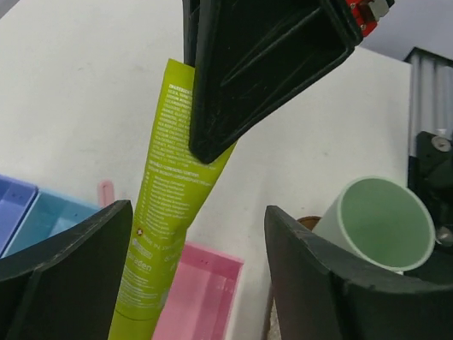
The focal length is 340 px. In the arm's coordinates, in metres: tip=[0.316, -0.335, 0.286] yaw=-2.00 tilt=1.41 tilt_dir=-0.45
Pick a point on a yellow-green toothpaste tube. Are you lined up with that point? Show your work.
Yellow-green toothpaste tube: at (178, 183)
Spot straight below the gripper: (194, 221)
Gap right in the image: about -0.009 m
Gap up in the image: about 0.013 m
Image right, in the arm's axes = (cos(yaw), sin(yaw)) = (cos(-2.00), sin(-2.00)) = (-0.416, -0.909)
Image up, in the arm's axes = (-sin(yaw), cos(yaw)) = (0.909, -0.416)
Move = gap right * image right + gap up * image up = -0.009 * (-0.416, -0.909) + 0.013 * (0.909, -0.416) = (0.016, 0.003) m
Target = tip + move = (0.316, -0.335) + (0.016, 0.003) = (0.332, -0.332) m
Length of the move = sqrt(0.016^2 + 0.003^2) = 0.016 m
Lined up (within 0.02 m)? 0.016 < 0.02, so yes
